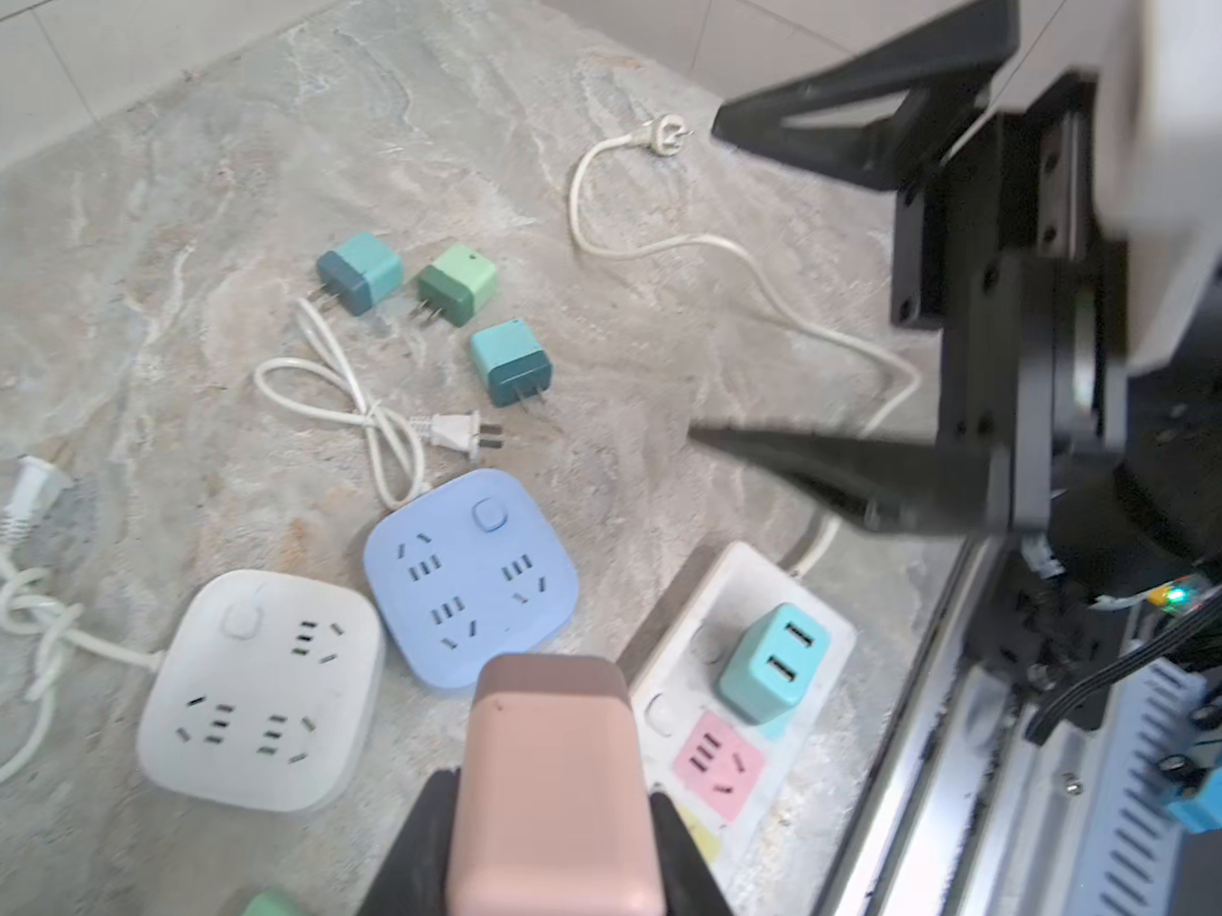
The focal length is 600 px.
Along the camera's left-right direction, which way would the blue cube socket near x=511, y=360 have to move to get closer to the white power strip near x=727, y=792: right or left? right
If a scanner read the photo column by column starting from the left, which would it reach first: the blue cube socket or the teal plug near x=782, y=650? the blue cube socket
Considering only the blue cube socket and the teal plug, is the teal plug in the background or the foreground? the foreground
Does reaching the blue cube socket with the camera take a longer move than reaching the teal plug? yes
